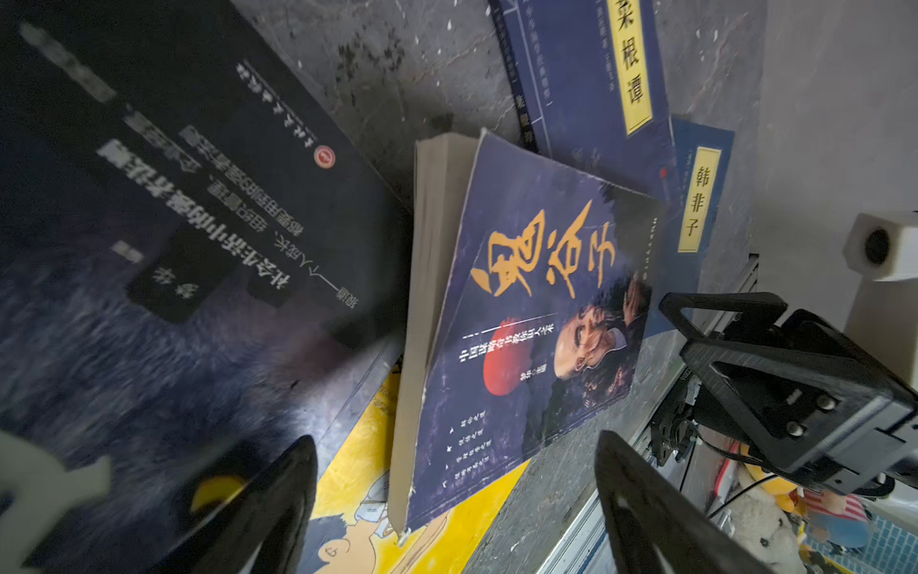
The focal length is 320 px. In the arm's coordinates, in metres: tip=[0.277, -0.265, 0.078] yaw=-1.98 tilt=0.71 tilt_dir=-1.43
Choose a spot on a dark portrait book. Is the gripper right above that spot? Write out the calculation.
Dark portrait book: at (533, 248)
Spot straight below the gripper: (402, 408)
Error right in the image ~ 0.061 m
Error up in the image ~ 0.055 m
Image right, in the arm's axes = (cos(yaw), sin(yaw)) = (cos(-1.98), sin(-1.98)) = (-0.398, -0.917)
Image up, in the arm's axes = (-sin(yaw), cos(yaw)) = (0.917, -0.398)
Move = error right * image right + error up * image up = 0.061 * (-0.398, -0.917) + 0.055 * (0.917, -0.398) = (0.026, -0.078) m
New position = tip + move = (0.277, -0.265) + (0.026, -0.078) = (0.303, -0.343) m
Length of the move = sqrt(0.026**2 + (-0.078)**2) = 0.082 m
Lined up (within 0.02 m)? 0.082 >= 0.02, so no
